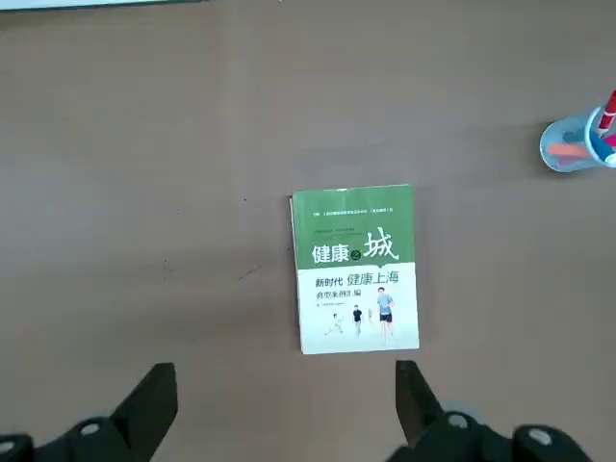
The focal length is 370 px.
Prompt: What's the book at (353, 235)'s width (millimetres)?
Response: 172mm

